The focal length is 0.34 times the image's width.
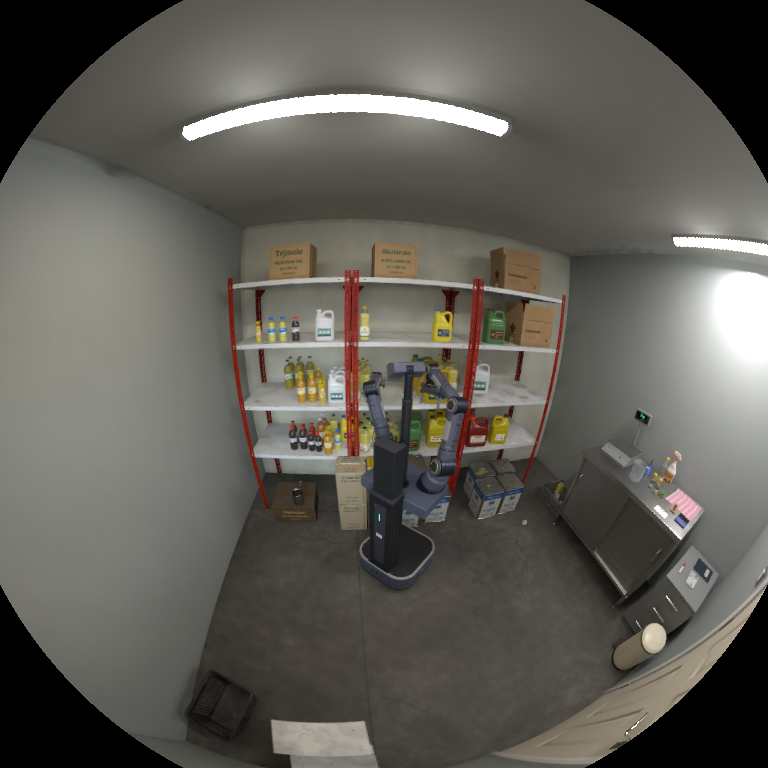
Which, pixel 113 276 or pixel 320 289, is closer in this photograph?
pixel 113 276

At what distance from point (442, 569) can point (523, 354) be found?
229.0 cm

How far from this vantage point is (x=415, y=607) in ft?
4.51

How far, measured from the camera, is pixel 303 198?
57.61 inches

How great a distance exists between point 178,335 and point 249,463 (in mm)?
1571

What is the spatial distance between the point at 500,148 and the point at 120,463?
2.22m

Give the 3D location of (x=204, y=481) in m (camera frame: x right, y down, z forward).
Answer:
(-1.288, 0.700, 1.477)

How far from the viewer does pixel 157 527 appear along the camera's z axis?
878 mm

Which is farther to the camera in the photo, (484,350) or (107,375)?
(484,350)

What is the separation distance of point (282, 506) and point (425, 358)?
1.91 metres

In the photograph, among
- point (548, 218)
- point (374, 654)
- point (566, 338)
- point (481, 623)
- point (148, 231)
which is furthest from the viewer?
point (566, 338)

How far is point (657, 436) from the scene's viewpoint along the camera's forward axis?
1.32m

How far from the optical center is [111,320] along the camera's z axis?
2.232ft

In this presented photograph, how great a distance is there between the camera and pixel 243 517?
2017mm

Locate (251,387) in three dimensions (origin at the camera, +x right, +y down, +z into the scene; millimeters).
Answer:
(-1364, 36, 2455)

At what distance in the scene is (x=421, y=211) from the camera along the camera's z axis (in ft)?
5.86

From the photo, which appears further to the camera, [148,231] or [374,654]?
[374,654]

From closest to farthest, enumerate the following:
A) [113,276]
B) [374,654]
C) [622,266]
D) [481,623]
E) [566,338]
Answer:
[113,276] → [374,654] → [481,623] → [622,266] → [566,338]

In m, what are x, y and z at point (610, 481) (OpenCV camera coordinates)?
(1.771, 0.762, 1.397)

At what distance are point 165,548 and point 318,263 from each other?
246.0cm

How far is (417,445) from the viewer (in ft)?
7.19

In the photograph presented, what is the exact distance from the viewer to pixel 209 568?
125.1 cm

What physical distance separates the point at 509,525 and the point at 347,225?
321.8 cm
